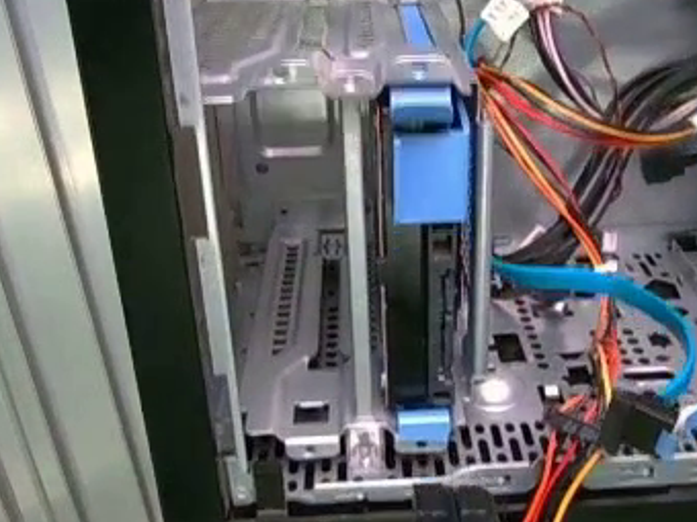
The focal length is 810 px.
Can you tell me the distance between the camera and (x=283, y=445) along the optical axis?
0.270 meters

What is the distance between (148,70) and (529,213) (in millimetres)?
246

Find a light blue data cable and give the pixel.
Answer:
(628,295)

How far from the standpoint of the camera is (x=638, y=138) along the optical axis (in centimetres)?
30.3

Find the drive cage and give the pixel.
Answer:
(281, 324)

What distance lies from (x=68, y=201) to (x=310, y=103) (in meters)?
0.130

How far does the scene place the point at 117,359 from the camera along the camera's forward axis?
44.7 centimetres

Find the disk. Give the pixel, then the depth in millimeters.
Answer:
[425, 281], 244 millimeters

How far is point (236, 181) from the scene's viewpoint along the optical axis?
0.389 meters

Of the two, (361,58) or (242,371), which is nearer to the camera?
(361,58)

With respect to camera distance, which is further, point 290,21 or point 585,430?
point 290,21

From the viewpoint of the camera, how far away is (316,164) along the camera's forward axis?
0.387 metres

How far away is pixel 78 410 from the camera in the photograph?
0.465m

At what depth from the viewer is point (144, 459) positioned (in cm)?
48.1

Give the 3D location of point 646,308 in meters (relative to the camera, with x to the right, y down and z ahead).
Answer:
(0.098, 0.015, 0.261)

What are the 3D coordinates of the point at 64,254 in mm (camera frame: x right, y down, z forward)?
(-142, -4, 418)

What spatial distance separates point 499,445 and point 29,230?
0.844 ft

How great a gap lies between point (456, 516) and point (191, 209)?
111 mm

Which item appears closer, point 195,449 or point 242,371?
point 195,449

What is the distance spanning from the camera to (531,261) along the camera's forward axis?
330 millimetres
